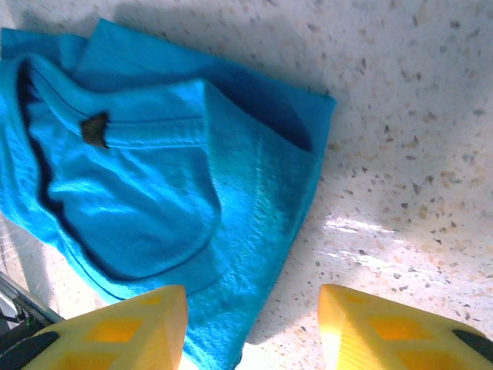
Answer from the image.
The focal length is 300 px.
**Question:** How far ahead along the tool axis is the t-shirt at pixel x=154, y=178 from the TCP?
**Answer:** About 5.1 centimeters.

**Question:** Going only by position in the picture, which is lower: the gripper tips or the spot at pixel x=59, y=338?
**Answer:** The spot at pixel x=59, y=338.

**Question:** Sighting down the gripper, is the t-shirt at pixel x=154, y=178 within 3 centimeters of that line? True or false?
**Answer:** False.

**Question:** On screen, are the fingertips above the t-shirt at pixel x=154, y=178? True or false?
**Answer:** False.

